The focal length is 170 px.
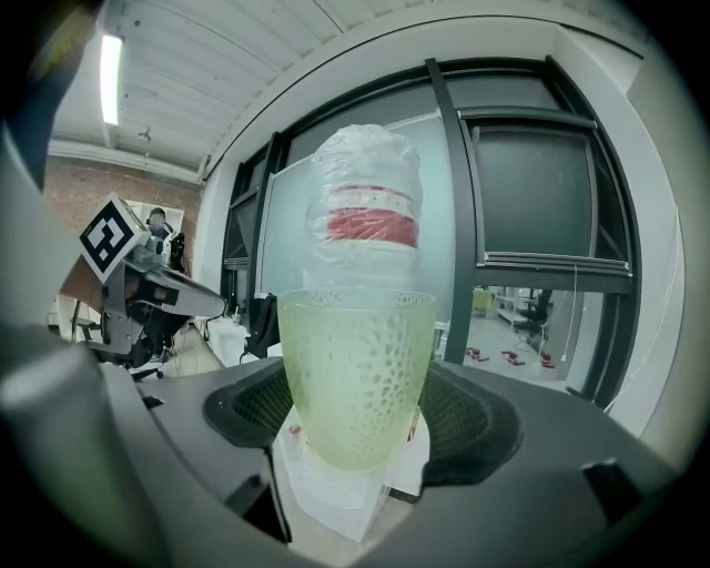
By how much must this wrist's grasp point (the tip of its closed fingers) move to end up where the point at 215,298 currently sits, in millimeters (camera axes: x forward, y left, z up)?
(58, 161, 28)

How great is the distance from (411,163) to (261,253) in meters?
1.604

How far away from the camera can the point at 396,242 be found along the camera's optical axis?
11.18 inches

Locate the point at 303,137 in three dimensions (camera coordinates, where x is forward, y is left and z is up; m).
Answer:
(1.409, 0.562, 1.472)

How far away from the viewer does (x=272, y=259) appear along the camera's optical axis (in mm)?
1422

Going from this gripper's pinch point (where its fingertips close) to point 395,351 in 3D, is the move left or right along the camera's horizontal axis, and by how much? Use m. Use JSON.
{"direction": "right", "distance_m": 0.021}

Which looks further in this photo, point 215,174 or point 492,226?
point 215,174

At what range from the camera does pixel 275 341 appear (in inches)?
41.19

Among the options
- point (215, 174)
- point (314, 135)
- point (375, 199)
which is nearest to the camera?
point (375, 199)

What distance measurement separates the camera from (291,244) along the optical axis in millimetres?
1285

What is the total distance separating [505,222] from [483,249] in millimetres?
189

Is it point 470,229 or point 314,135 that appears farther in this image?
point 314,135

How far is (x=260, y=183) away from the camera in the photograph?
144.7cm

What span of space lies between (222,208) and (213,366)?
1.983m

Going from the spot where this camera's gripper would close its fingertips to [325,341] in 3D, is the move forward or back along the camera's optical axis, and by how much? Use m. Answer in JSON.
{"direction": "back", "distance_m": 0.050}

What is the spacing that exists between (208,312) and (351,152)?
13.10 inches

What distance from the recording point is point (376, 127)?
263 millimetres

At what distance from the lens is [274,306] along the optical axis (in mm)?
1103

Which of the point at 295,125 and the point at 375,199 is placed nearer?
the point at 375,199

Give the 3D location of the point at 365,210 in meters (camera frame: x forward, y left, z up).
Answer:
(0.272, -0.014, 0.114)

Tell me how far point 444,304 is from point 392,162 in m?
0.664

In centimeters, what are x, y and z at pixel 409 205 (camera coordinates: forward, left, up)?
(29.8, -10.0, 13.7)

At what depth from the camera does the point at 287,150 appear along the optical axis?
1528 mm

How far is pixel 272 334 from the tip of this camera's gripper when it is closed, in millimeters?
1142

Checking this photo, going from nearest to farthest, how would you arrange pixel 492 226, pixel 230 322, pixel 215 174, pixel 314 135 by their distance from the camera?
1. pixel 492 226
2. pixel 314 135
3. pixel 230 322
4. pixel 215 174

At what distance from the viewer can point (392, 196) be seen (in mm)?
277

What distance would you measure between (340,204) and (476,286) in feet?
2.198
